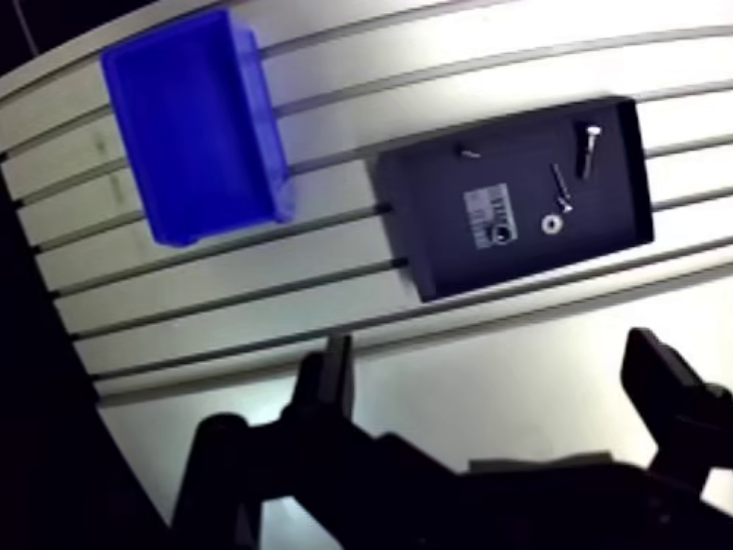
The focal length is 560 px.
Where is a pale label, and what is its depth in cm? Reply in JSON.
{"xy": [486, 206], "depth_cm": 45.6}
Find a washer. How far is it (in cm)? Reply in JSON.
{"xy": [550, 224], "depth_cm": 46.2}
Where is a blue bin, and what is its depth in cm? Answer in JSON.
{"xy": [185, 130], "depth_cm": 43.3}
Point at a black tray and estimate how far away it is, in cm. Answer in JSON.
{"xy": [425, 220], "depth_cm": 46.0}
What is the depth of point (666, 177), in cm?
45.1
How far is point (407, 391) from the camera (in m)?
0.523
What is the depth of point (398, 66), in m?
0.419
